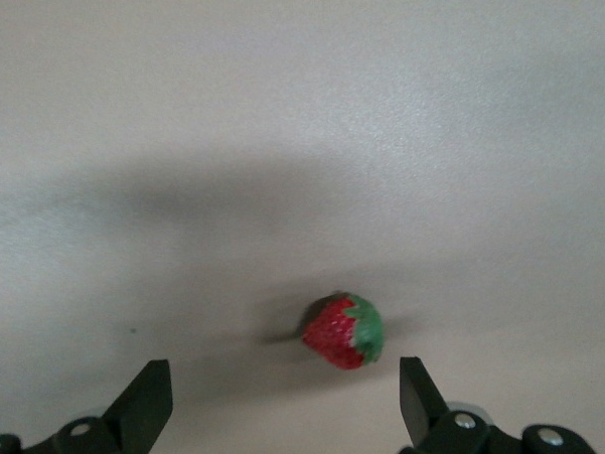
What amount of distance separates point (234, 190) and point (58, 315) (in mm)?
104

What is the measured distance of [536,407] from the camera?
19.5cm

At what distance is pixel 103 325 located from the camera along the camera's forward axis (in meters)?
0.188

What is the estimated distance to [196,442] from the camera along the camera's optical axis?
19.7 centimetres

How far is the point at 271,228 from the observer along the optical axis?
182 mm

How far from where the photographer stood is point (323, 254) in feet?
0.604

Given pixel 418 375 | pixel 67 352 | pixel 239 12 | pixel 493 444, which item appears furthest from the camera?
pixel 67 352

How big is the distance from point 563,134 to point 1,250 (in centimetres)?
26.7

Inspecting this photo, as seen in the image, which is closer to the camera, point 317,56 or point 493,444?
point 493,444

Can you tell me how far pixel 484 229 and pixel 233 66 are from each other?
0.138 metres

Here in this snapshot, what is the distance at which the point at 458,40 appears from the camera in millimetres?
171

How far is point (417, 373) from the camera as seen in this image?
0.132 meters

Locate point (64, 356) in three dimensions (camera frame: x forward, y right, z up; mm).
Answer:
(190, -115, -63)

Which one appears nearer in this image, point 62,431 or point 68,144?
point 62,431

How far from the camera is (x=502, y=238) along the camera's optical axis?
0.183 metres

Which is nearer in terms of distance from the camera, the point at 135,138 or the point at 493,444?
the point at 493,444

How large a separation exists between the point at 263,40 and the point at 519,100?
119mm

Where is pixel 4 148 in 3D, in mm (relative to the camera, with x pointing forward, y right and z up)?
(177, -134, 35)

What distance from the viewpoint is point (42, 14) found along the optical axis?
169 millimetres

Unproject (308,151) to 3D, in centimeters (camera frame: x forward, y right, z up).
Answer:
(17.8, 0.3, 3.4)

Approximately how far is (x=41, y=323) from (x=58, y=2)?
0.479 feet

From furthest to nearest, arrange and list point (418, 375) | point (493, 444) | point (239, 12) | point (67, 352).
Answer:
point (67, 352) → point (239, 12) → point (418, 375) → point (493, 444)

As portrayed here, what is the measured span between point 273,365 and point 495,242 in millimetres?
123
